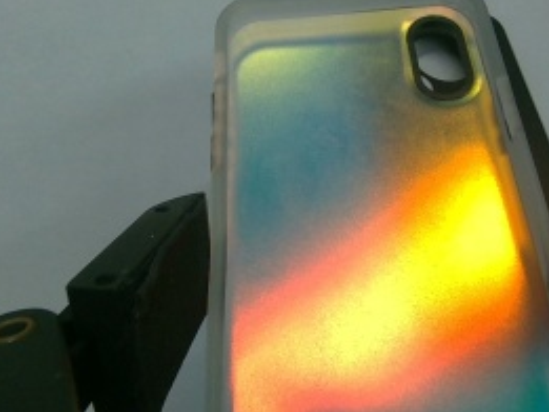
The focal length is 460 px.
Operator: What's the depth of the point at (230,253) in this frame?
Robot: 9.6 centimeters
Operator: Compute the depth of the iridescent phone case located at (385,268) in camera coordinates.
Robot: 9.0 centimeters
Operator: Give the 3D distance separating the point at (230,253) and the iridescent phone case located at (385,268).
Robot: 3.2 centimeters
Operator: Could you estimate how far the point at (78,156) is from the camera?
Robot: 18.4 centimeters
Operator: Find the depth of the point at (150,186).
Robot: 18.0 centimeters
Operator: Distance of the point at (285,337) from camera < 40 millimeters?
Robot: No
